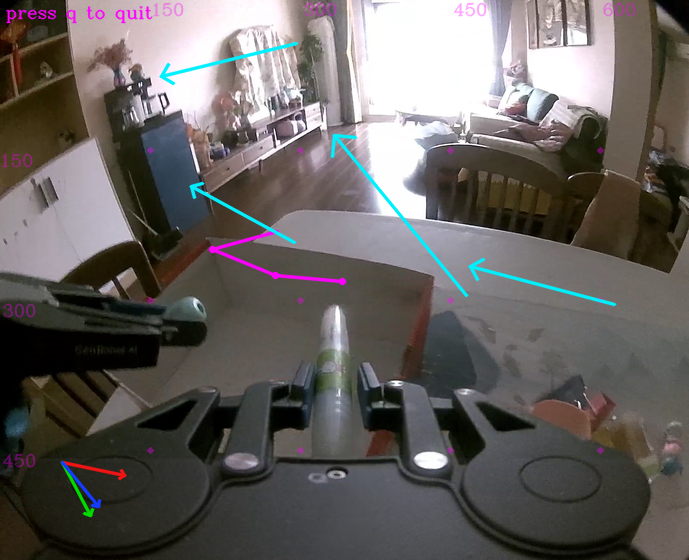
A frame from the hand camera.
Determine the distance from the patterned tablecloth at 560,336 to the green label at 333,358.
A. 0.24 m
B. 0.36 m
B.

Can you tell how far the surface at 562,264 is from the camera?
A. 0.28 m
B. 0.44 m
B.

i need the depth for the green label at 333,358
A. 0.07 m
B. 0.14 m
B.

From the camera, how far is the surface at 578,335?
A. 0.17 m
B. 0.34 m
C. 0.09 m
B.

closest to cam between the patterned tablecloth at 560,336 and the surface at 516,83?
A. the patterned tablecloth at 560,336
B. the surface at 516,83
A.

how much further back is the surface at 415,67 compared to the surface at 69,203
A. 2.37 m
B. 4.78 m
A.

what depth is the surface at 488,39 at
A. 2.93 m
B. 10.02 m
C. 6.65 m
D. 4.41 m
A.

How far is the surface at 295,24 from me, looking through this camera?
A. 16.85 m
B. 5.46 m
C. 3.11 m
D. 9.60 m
C.

